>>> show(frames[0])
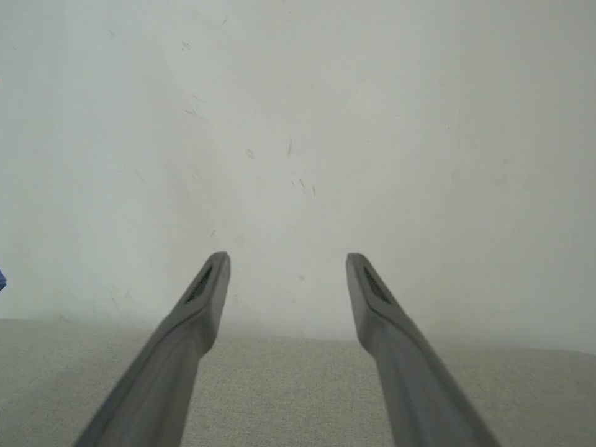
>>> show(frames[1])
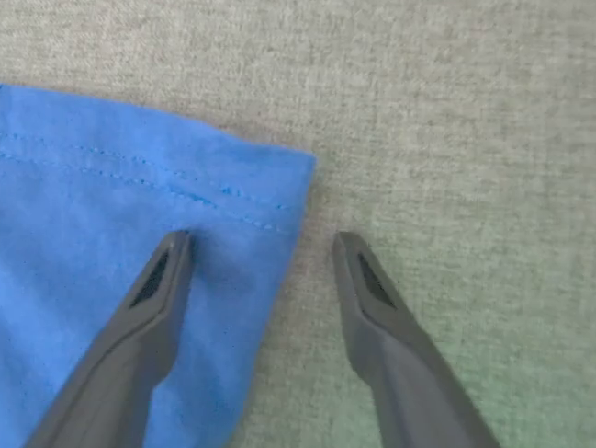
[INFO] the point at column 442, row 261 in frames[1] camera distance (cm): 9.7
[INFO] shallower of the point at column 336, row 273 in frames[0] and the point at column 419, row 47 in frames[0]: point at column 419, row 47 in frames[0]
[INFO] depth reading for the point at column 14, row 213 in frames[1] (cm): 10.2
